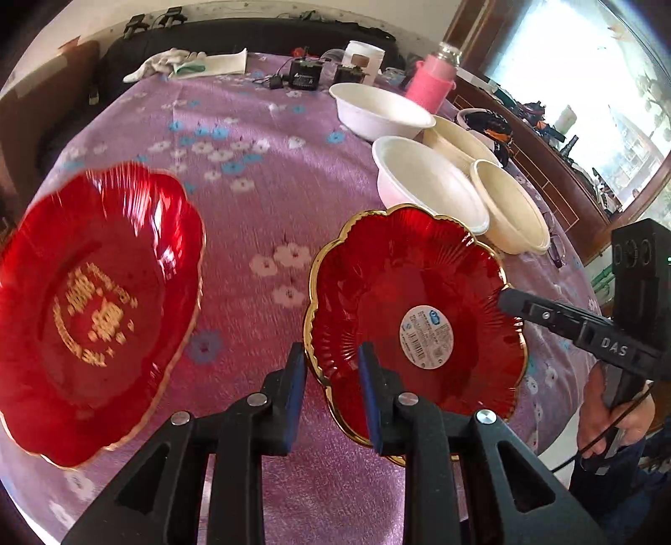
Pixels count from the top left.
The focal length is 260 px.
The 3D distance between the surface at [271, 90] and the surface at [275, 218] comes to 0.325 m.
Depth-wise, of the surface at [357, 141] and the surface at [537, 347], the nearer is the surface at [537, 347].
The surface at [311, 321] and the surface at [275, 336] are 0.038 m apart.
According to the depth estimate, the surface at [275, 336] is 0.150 m from the camera.
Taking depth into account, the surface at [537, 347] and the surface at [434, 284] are 0.159 m apart.
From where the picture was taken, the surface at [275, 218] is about 0.200 m away.
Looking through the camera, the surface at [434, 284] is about 0.181 m away.
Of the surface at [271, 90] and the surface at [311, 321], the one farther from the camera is the surface at [271, 90].
